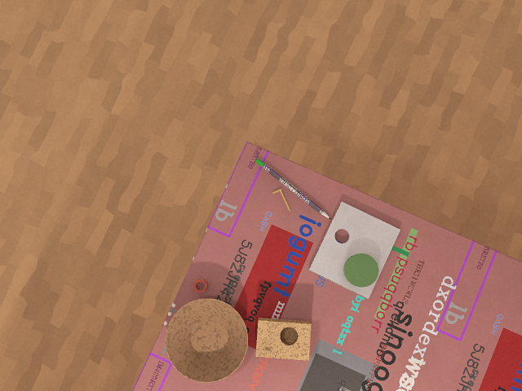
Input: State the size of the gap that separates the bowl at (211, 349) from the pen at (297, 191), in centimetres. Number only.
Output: 19.4
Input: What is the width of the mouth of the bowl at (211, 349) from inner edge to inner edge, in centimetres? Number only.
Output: 11.6
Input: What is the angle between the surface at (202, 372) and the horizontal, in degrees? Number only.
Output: 54
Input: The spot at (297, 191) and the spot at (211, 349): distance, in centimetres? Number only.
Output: 26.9
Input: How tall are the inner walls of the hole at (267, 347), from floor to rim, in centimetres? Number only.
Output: 0.4
